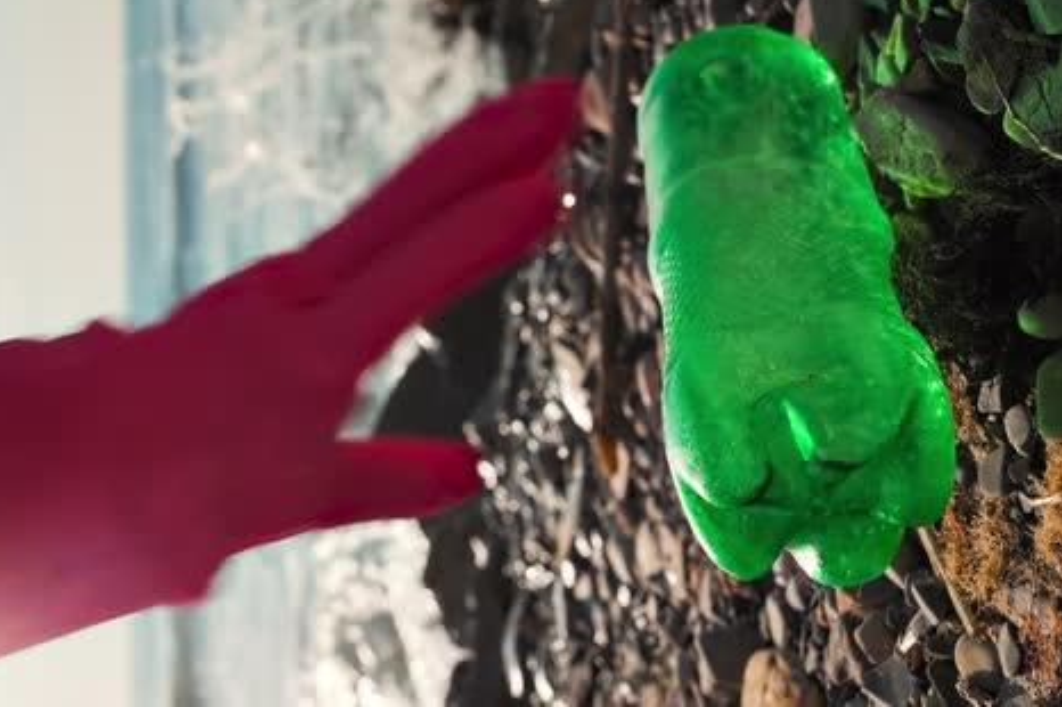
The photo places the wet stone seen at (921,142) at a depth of 0.814 m.
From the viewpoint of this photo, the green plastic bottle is 0.747 m away.
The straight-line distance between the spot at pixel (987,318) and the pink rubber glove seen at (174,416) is 0.359 m.
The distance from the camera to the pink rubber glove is 0.609 m.
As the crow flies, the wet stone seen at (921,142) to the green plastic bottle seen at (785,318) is 0.117 m.
